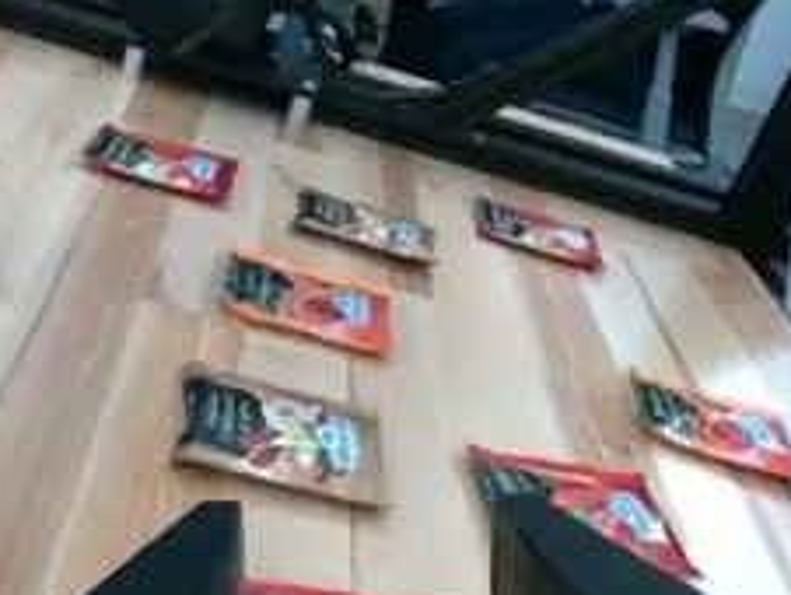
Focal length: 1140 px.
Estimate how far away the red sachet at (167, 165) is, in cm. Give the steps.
Real span ≈ 7.5 cm
Opposite edges: (91, 143), (232, 184)
Apparent span = √((232 − 91)² + (184 − 143)²) = 147 px
Distance from the camera = focal length × real span / apparent span = 1140 × 7.5 / 147 = 58.2 cm
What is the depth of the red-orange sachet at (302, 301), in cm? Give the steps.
Real span ≈ 7.5 cm
Opposite edges: (224, 279), (389, 326)
Apparent span = √((389 − 224)² + (326 − 279)²) = 172 px
Distance from the camera = focal length × real span / apparent span = 1140 × 7.5 / 172 = 49.7 cm
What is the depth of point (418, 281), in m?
0.56
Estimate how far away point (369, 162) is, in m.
0.69
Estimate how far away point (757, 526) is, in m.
0.45
